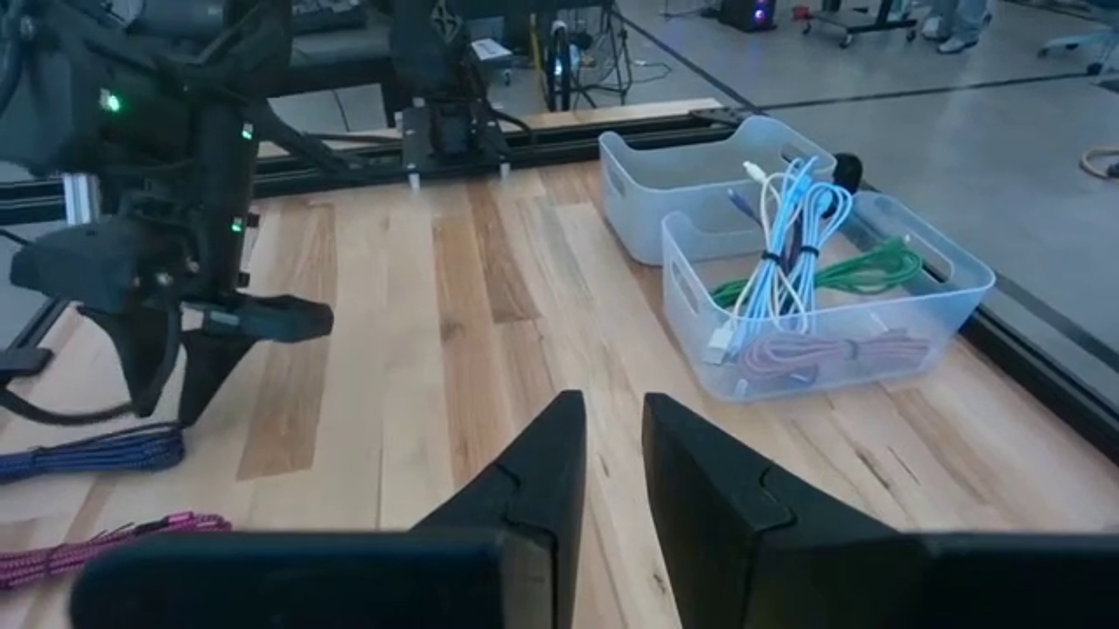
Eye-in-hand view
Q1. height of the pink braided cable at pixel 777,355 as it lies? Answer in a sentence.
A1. I'd say 5.2 centimetres.

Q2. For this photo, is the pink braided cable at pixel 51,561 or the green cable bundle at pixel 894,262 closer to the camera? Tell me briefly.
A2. Should be the pink braided cable.

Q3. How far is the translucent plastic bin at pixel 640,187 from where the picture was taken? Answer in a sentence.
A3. The translucent plastic bin at pixel 640,187 sits about 46.9 centimetres away.

